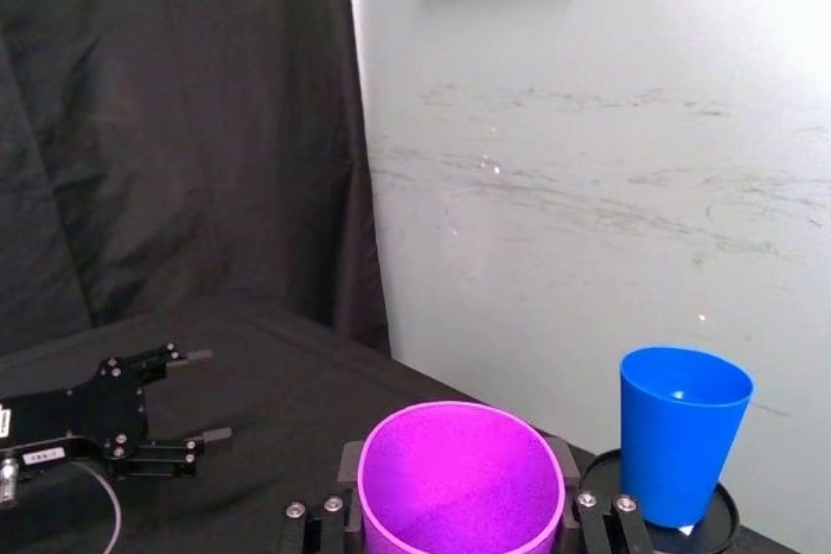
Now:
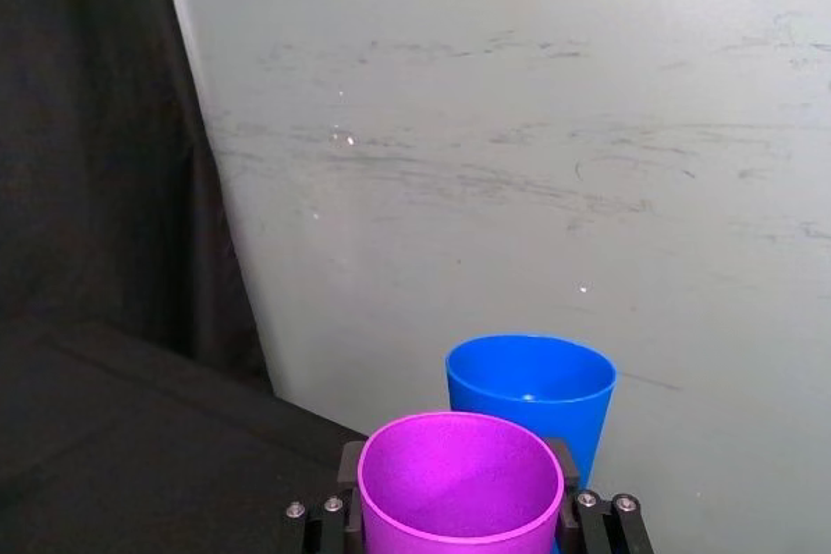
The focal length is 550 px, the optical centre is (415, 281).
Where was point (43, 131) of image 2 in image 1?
[251, 146]
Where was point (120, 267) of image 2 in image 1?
[288, 261]
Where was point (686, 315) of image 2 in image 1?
[801, 348]
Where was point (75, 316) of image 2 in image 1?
[257, 297]
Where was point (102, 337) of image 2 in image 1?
[282, 316]
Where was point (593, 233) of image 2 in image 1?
[717, 267]
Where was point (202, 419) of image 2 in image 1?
[377, 387]
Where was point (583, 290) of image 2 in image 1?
[702, 317]
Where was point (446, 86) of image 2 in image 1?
[592, 131]
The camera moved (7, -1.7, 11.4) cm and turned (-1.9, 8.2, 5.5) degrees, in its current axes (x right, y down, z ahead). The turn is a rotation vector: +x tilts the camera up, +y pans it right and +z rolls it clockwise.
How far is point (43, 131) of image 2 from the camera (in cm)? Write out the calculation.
In image 1: (251, 146)
Lens distortion: small
With the camera's turn undone = (251, 146) rotated by (1.9, -8.2, -5.5) degrees = (145, 140)
Disparity in x = 145 − 43 = 102 px
Pixels from centre = 145 − 415 = -270 px
Depth = (focal length × move right − pixels from centre × move ahead) ÷ disparity = (550 × 7 − (-270) × 11.4) ÷ 102 = (3850 − (-3078)) ÷ 102 = 6928 ÷ 102 = 67.9 cm
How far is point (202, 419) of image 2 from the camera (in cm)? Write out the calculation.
In image 1: (377, 387)
Lens distortion: small
With the camera's turn undone = (377, 387) rotated by (1.9, -8.2, -5.5) degrees = (307, 377)
Disparity in x = 307 − 202 = 105 px
Pixels from centre = 307 − 415 = -108 px
Depth = (focal length × move right − pixels from centre × move ahead) ÷ disparity = (550 × 7 − (-108) × 11.4) ÷ 105 = (3850 − (-1231.2)) ÷ 105 = 5081.2 ÷ 105 = 48.4 cm
